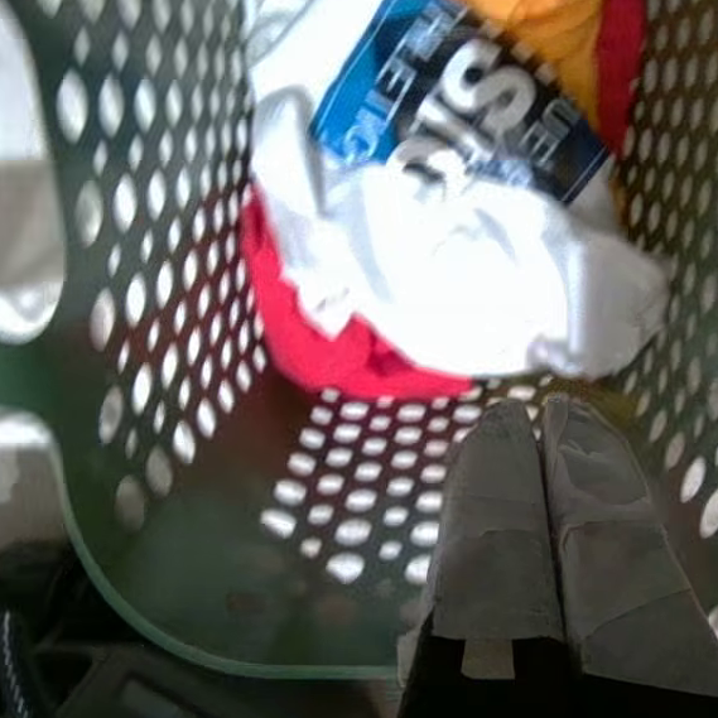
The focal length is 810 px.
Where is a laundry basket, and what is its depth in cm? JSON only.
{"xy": [250, 486], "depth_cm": 42.9}
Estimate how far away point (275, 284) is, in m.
0.459
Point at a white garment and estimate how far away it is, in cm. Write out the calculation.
Pixel: (502, 290)
Opposite edges: (261, 190), (637, 350)
Size in pixels = sqrt((637 - 261)^2 + (350 - 190)^2) = 409 px
Physical size: about 22.5 cm
Depth = focal length * physical size / size in pixels = 810 * 22.5 / 409 = 44.6 cm
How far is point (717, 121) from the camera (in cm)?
37.6
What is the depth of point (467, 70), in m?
0.426
